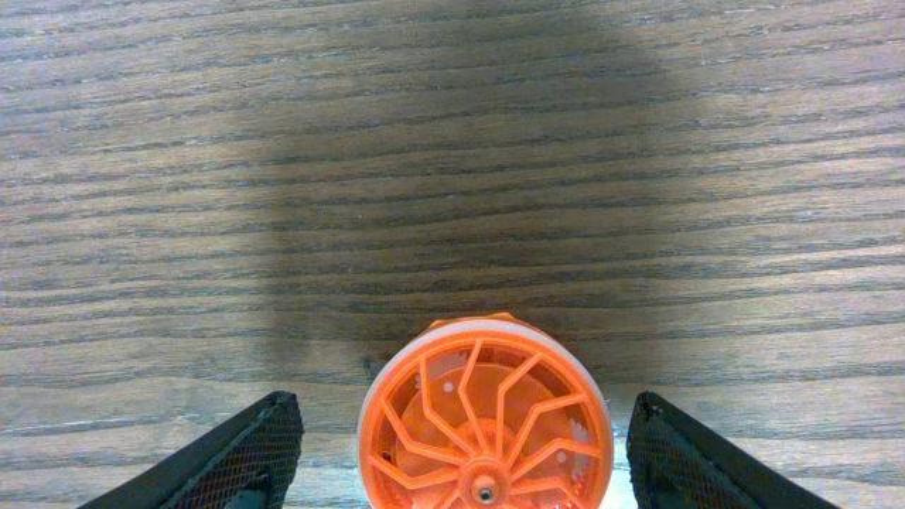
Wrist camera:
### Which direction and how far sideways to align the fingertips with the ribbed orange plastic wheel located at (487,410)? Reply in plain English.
Looks like 7mm to the right.

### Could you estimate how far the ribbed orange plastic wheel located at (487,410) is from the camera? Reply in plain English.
Looks like 90mm.

